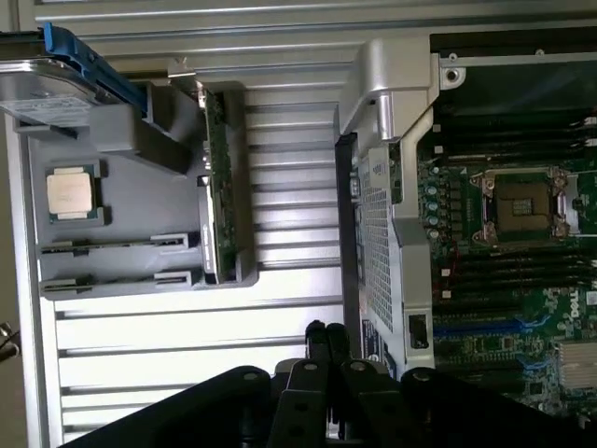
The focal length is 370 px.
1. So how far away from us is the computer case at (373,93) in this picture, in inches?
8.4
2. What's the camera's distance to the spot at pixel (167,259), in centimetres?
36.0
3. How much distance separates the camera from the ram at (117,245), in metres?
0.345
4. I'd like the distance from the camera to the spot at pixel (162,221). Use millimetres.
362
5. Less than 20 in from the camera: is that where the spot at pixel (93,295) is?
Yep.
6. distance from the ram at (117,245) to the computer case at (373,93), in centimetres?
26.9
